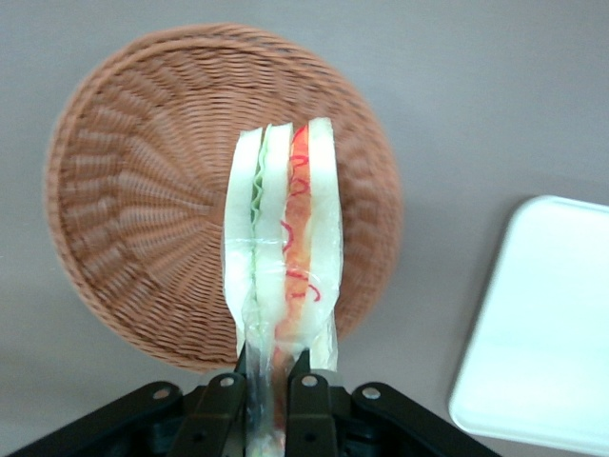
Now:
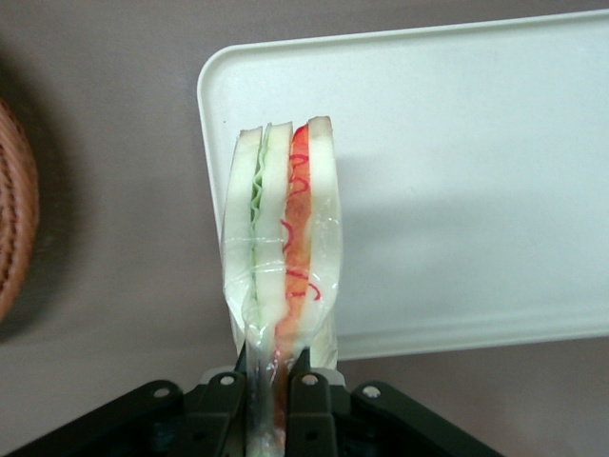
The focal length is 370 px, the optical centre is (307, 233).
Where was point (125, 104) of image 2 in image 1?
[446, 207]
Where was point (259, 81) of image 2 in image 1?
[556, 221]
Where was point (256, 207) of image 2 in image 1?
moved
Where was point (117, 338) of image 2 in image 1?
[352, 376]
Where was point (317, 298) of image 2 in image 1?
moved
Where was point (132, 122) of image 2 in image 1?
[445, 222]
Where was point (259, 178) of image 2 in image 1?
moved
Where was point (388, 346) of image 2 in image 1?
[562, 438]
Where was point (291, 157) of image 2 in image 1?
moved
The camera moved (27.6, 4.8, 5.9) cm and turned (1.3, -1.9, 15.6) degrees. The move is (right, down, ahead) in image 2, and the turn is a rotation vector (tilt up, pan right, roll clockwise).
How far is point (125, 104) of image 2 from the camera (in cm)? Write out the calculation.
In image 1: (446, 207)
Lens distortion: small
With the camera's turn undone = (446, 207) rotated by (-1.3, 1.9, -15.6) degrees = (448, 177)
Disparity in x = 448 - 125 = 323 px
Pixels from centre = 448 - 307 = 141 px
Depth = (focal length · move right - pixels from centre · move ahead) / disparity = (370 · 27.6 - 141 · 5.9) / 323 = (10212 - 831.9) / 323 = 9380.1 / 323 = 29.0 cm
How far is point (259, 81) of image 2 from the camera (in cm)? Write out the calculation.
In image 1: (556, 221)
Lens distortion: small
With the camera's turn undone = (556, 221) rotated by (-1.3, 1.9, -15.6) degrees = (562, 160)
Disparity in x = 562 - 259 = 303 px
Pixels from centre = 562 - 307 = 255 px
Depth = (focal length · move right - pixels from centre · move ahead) / disparity = (370 · 27.6 - 255 · 5.9) / 303 = (10212 - 1504.5) / 303 = 8707.5 / 303 = 28.7 cm
